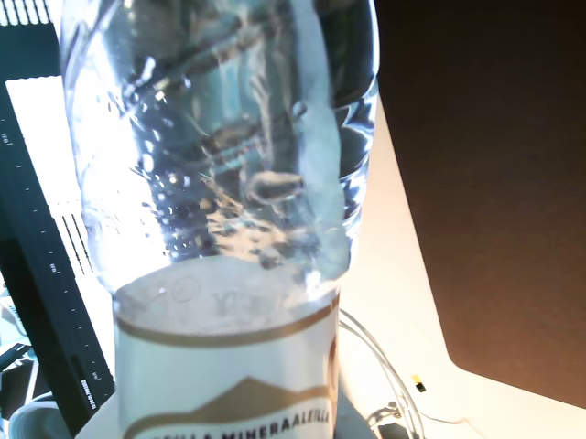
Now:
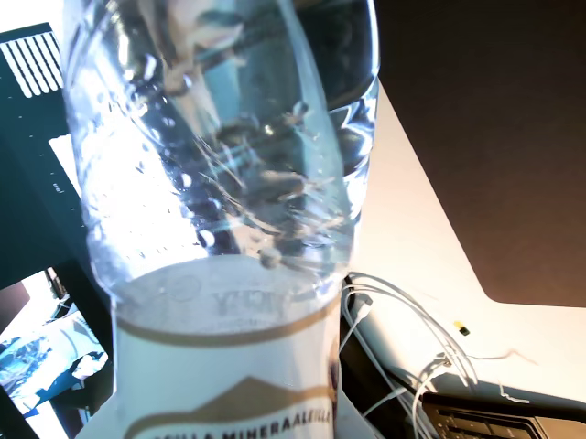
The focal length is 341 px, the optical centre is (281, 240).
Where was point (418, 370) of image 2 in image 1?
[367, 414]
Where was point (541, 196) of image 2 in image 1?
[525, 275]
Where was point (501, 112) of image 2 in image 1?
[501, 181]
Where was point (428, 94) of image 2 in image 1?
[432, 144]
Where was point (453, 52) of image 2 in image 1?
[465, 108]
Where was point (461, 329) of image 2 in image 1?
[418, 385]
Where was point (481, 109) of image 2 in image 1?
[482, 172]
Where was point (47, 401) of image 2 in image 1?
out of view
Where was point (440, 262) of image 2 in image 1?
[411, 313]
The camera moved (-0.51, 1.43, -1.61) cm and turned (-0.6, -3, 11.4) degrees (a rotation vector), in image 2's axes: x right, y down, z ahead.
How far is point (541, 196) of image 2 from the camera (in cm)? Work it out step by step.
In image 1: (525, 275)
Lens distortion: too large to triangulate
Depth ≈ 19.0 cm
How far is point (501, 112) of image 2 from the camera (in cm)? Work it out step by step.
In image 1: (501, 181)
Lens distortion: small
Without the rotation = (501, 181) rotated by (0.6, 3, -11.4) degrees = (510, 129)
Shift in y = 129 - 112 = 17 px
Pixels from centre = 129 - 240 = -111 px
Depth = (focal length × move down - pixels from centre × move ahead) / shift = (341 × 1.43 - (-111) × (-1.61)) / 17 = (487.63 - 178.71) / 17 = 308.92 / 17 = 18.2 cm
